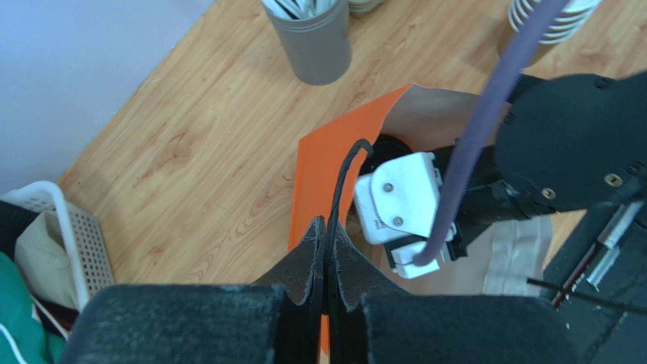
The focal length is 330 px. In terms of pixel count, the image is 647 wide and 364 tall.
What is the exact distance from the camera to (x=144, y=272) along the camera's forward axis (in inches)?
20.55

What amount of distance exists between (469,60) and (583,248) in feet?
1.047

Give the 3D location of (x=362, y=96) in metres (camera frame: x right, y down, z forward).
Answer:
(0.055, -0.143, 0.531)

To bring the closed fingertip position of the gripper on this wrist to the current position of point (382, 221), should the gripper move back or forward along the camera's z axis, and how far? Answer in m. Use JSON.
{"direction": "forward", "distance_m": 0.040}

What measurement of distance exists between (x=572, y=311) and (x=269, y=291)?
0.533 meters

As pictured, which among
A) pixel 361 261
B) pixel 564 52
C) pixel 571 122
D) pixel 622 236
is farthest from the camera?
pixel 564 52

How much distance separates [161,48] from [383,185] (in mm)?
571

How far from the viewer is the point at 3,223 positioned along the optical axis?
1.457ft

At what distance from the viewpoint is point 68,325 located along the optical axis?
1.326 feet

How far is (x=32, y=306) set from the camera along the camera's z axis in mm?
378

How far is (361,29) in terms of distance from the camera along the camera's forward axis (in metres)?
0.555

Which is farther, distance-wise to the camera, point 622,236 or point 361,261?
point 622,236

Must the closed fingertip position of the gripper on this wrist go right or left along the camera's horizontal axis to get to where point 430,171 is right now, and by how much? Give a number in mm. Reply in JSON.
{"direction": "right", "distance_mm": 60}

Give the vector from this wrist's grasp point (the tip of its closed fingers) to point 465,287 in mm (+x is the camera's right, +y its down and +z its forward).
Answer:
(169, 106, 249)

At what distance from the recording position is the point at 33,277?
1.301 feet

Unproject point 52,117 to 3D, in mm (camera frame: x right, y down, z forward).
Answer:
(-433, -106, 511)

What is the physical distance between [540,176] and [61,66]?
0.612 m

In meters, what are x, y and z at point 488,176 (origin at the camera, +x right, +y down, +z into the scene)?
(0.109, -0.006, 0.222)

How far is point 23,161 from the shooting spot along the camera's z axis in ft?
1.694

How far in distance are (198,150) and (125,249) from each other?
0.201m

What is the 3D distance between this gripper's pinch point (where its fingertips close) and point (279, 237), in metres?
0.366

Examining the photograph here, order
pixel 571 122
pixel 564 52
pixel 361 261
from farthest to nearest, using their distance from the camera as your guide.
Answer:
pixel 564 52 > pixel 571 122 > pixel 361 261

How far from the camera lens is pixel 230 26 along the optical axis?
0.593m

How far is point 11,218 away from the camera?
1.469 ft

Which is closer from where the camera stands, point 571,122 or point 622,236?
point 571,122

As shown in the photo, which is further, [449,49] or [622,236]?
[449,49]

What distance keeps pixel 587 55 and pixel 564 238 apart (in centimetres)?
28.3
